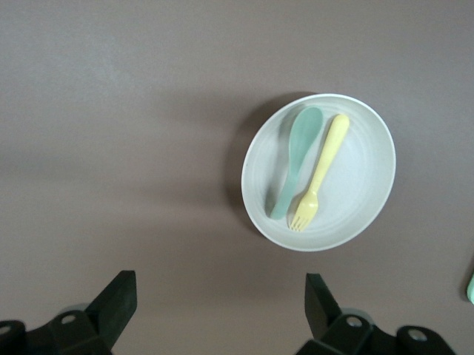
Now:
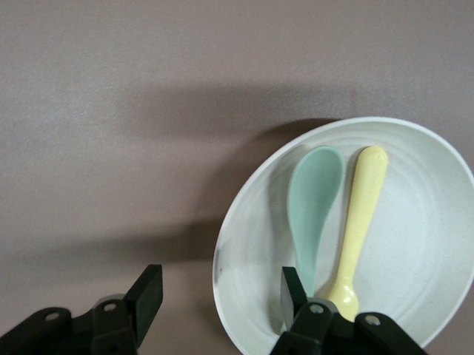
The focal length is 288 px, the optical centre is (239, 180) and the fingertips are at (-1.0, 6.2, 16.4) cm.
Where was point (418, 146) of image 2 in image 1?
[367, 119]
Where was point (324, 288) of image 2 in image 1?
[299, 195]
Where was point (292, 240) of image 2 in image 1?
[288, 158]
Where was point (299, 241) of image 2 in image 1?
[291, 162]
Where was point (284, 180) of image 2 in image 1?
[290, 123]
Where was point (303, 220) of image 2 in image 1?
[296, 149]
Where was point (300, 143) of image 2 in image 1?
[302, 102]
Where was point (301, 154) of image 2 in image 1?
[301, 110]
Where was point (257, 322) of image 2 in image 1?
[258, 205]
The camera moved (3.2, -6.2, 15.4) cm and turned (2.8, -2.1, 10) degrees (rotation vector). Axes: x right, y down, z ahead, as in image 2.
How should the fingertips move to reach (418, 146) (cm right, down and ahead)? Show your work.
In image 1: (367, 119)
Lens distortion: small
Corrected for the turn = (367, 119) rotated by (-2.8, 2.1, -10) degrees = (367, 110)
Disparity in x = 367 − 418 = -51 px
Pixels from centre = 367 − 239 = 128 px
Depth = (focal length × move right − pixels from centre × move ahead) / disparity = (288 × 3.2 − 128 × 15.4) / (-51) = (921.6 − 1971.2) / (-51) = -1049.6 / (-51) = 20.6 cm
Right of the camera ≈ 13.0 cm
Down from the camera ≈ -2.5 cm
From the fingertips = (right, down, depth) − fingertips = (13.0, -2.5, 20.6) − (-1.0, 6.2, 16.4) = (14.0, -8.7, 4.2) cm
Would the fingertips close on that exact spot? no
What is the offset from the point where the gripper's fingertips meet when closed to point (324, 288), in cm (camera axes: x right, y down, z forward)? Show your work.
In image 1: (299, 195)
Lens distortion: small
Corrected for the turn = (299, 195) rotated by (-2.8, 2.1, -10) degrees = (313, 198)
Disparity in y = 198 − 288 = -90 px
Pixels from centre = 198 − 180 = 18 px
Depth = (focal length × move down − pixels from centre × move ahead) / disparity = (288 × (-6.2) − 18 × 15.4) / (-90) = (-1785.6 − 277.2) / (-90) = -2062.8 / (-90) = 22.9 cm
Right of the camera = (x − centre x) × depth / focal length = (324 − 239) × 22.9 / 288 = 6.8 cm
Down from the camera = (y − centre y) × depth / focal length = (288 − 180) × 22.9 / 288 = 8.6 cm
From the fingertips = (right, down, depth) − fingertips = (6.8, 8.6, 22.9) − (-1.0, 6.2, 16.4) = (7.8, 2.4, 6.5) cm
Would the fingertips close on that exact spot? no
